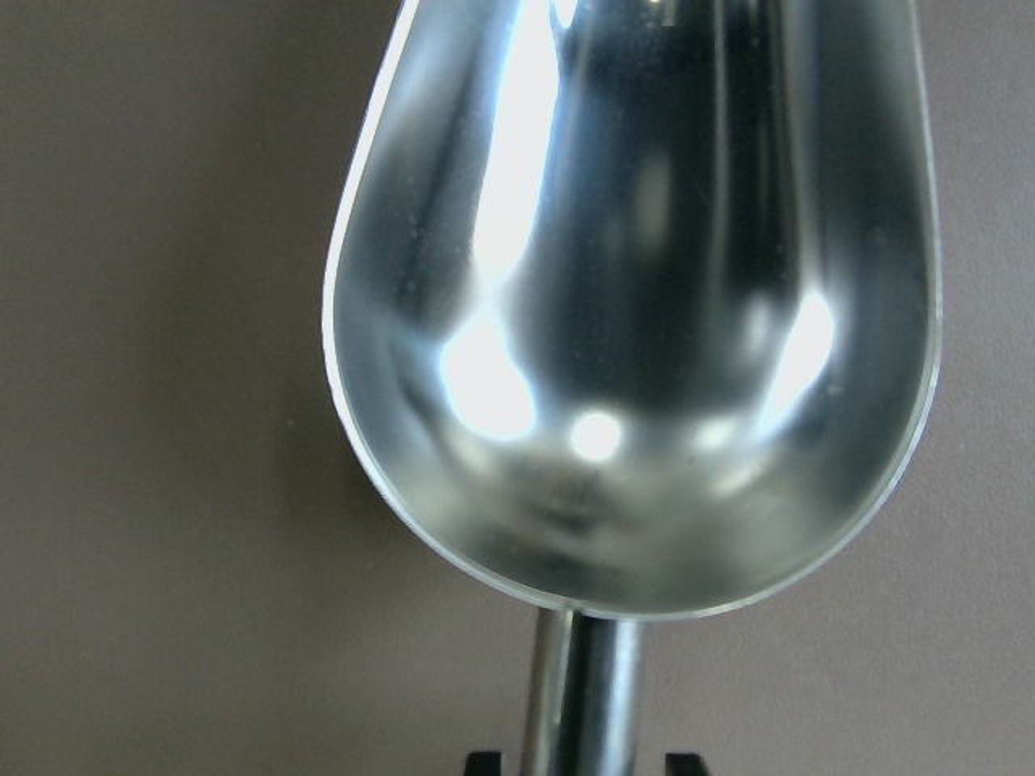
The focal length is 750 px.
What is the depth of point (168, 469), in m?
0.166
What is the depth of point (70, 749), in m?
0.175
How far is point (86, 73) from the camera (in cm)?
15.5
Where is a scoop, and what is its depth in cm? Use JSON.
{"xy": [634, 307], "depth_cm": 14.1}
